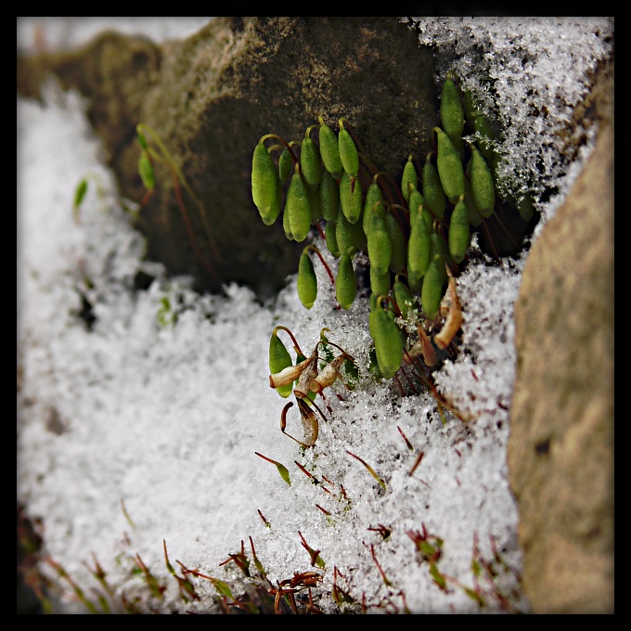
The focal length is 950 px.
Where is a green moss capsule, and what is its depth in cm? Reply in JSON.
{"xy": [387, 342], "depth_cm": 5.2}
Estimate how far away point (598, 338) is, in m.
0.044
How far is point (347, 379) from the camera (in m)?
0.056
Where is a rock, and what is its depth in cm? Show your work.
Location: (567, 392)
Edges: (560, 611), (611, 66)
Size in pixels = √((611 - 560)² + (611 - 66)²) = 547 px
Real size ≈ 2.6 cm
Distance = focal length · real size / size in pixels = 950 · 2.6 / 547 = 4.5 cm
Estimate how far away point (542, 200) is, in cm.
5.3
